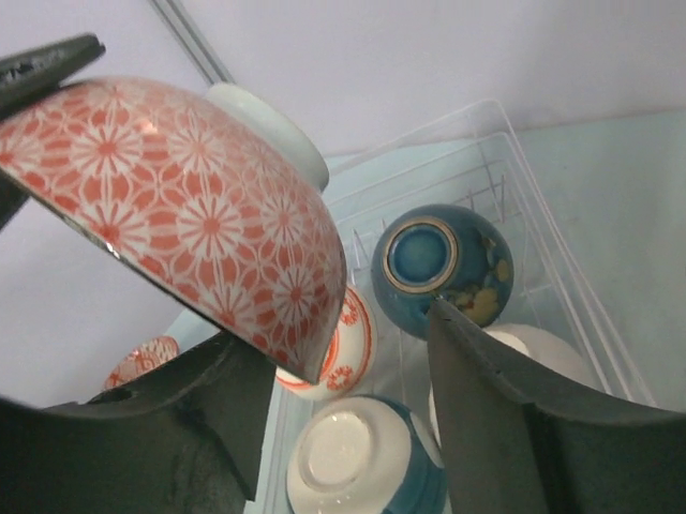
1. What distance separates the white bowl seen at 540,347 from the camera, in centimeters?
29.1 centimeters
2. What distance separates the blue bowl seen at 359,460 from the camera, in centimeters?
29.5 centimeters
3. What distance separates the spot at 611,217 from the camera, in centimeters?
43.4 centimeters
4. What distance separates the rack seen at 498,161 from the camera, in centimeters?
57.8 centimeters
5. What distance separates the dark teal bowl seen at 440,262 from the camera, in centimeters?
35.3 centimeters
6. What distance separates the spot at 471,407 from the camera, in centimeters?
9.6 centimeters
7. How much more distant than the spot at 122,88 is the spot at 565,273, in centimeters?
30.1 centimeters
